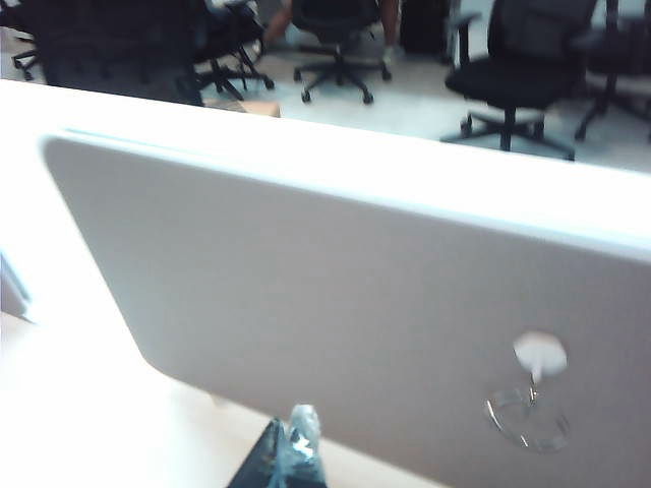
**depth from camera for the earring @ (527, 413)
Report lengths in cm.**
35.4 centimetres from the camera.

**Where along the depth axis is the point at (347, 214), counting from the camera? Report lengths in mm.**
Its depth is about 299 millimetres.

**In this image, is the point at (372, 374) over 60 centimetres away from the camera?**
No.

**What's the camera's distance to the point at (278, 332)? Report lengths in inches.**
That's 16.3 inches.

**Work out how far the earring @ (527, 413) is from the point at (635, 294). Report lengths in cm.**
Somewhere around 14.3 centimetres.

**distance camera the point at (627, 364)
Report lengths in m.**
It's roughly 0.290 metres from the lens.

